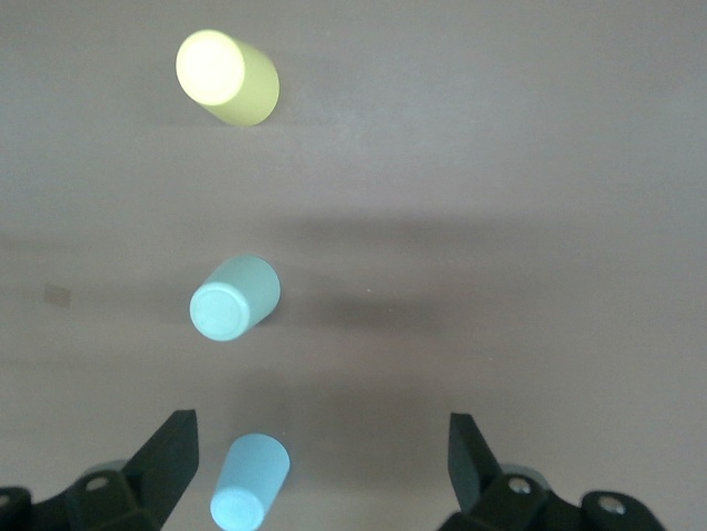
A crop window starts centred on the image; to move it farther from the yellow cup near [224, 74], should it slide right or left?
Right
Which vertical edge of the picture, right or left, is nearest to the yellow cup near [224, 74]?
Left
